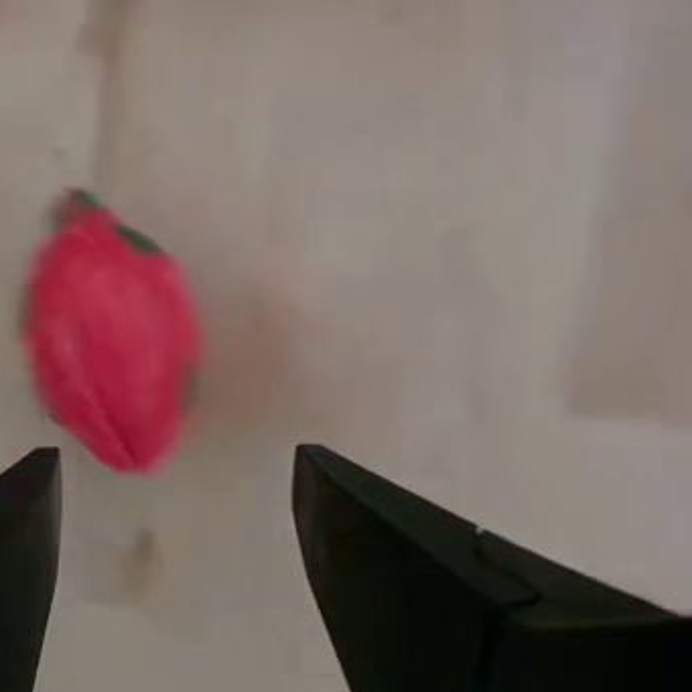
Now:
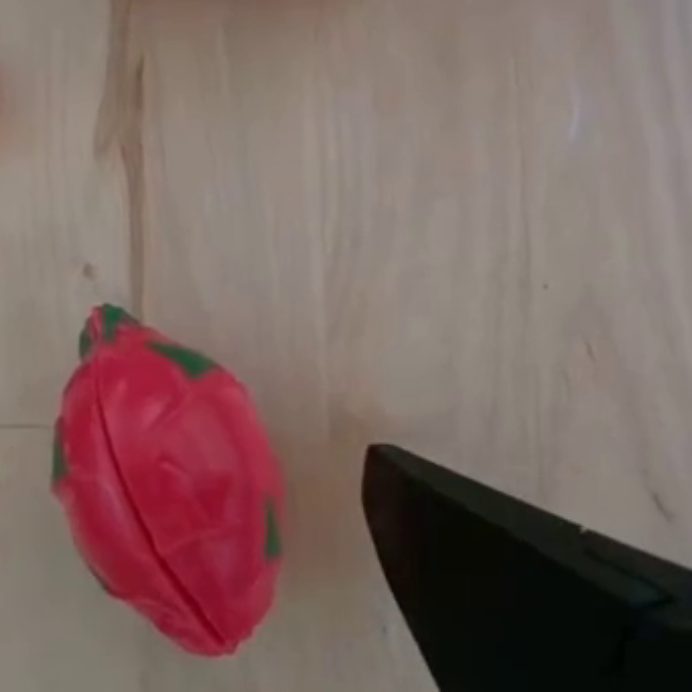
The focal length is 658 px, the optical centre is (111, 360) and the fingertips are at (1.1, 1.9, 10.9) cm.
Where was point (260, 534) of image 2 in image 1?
[178, 386]
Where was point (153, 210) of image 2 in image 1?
[122, 107]
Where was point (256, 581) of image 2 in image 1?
[169, 419]
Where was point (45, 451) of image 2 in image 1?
[12, 307]
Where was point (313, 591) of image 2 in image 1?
[214, 437]
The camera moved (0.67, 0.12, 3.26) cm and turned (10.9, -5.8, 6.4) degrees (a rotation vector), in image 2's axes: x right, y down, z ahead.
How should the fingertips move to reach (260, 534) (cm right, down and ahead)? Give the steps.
In image 1: (178, 386)
Lens distortion: small, but the point shifts too little to triangulate reliably
Estimated depth ≈ 12.9 cm
Right of the camera = (x - centre x) · depth / focal length = (260 - 111) · 12.9 / 658 = 2.9 cm
Down from the camera = (y - centre y) · depth / focal length = (534 - 360) · 12.9 / 658 = 3.4 cm
From the fingertips = (right, down, depth) - fingertips = (2.9, 3.4, 12.9) - (1.1, 1.9, 10.9) = (1.8, 1.5, 2.0) cm
If I closed now, would that point be between the fingertips? no
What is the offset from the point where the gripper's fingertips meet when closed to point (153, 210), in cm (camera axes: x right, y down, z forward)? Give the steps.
In image 1: (122, 107)
Lens distortion: small
With the camera's turn undone = (122, 107) rotated by (-10.9, 5.8, -6.4) degrees = (166, 238)
Disparity in y = 238 - 210 = 28 px
Pixels from centre = 238 - 360 = -122 px
Depth = (focal length · move down - pixels from centre · move ahead) / disparity = (658 · 0.12 - (-122) · 3.26) / 28 = (78.96 - (-397.72)) / 28 = 476.68 / 28 = 17.0 cm
Right of the camera = (x - centre x) · depth / focal length = (153 - 111) · 17.0 / 658 = 1.1 cm
Down from the camera = (y - centre y) · depth / focal length = (210 - 360) · 17.0 / 658 = -3.9 cm
From the fingertips = (right, down, depth) - fingertips = (1.1, -3.9, 17.0) - (1.1, 1.9, 10.9) = (0.0, -5.8, 6.1) cm
If I closed now, would that point be between the fingertips? no
